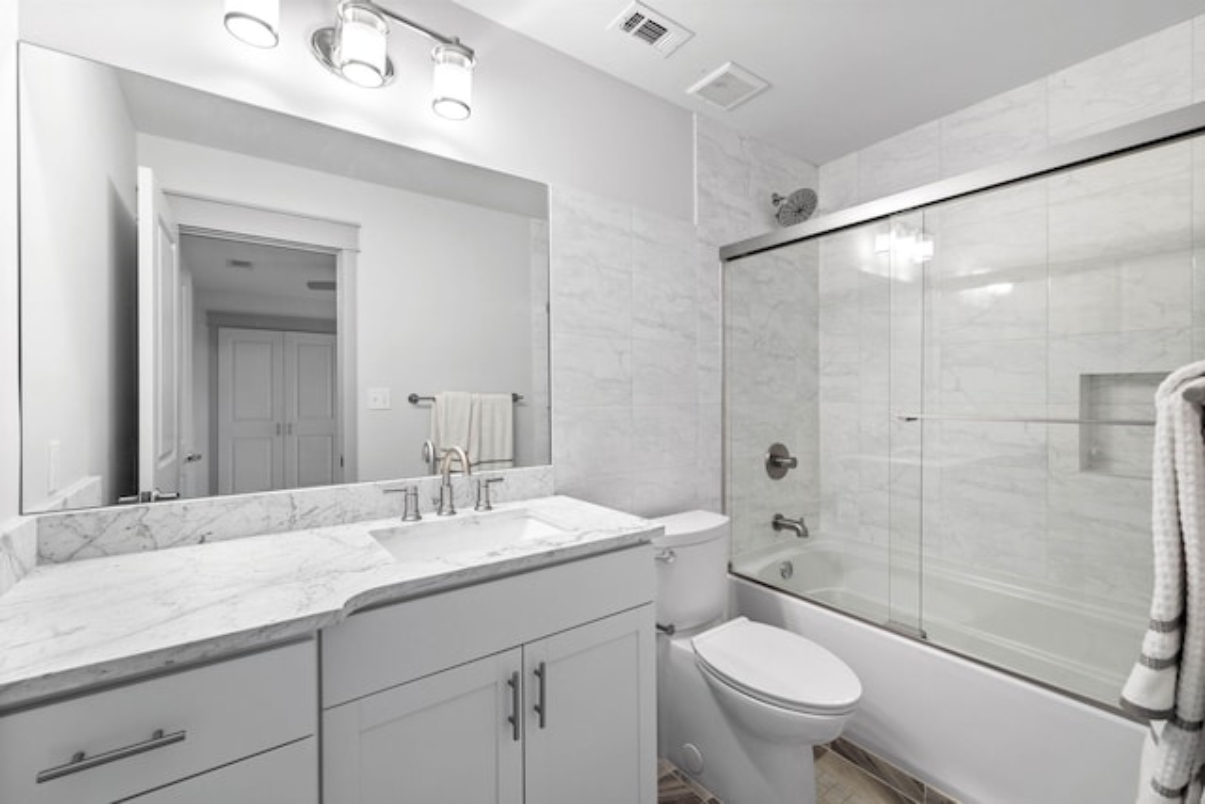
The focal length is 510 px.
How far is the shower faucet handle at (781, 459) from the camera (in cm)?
231.1
